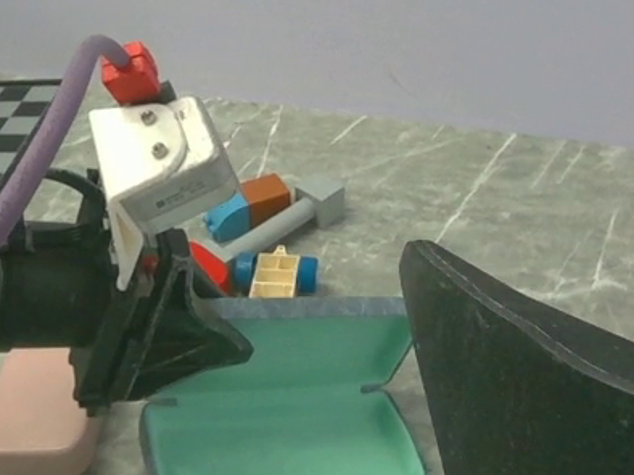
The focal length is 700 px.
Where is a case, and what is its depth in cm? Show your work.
Position in the image: (275, 437)
Opposite edges: (140, 423), (386, 391)
Size in pixels = sqrt((386 - 140)^2 + (423 - 391)^2) = 248 px
Actual size: about 15.5 cm
Depth = focal length * actual size / size in pixels = 700 * 15.5 / 248 = 43.8 cm
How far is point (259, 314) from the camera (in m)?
0.381
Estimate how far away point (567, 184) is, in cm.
61.7
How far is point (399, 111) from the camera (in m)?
0.734
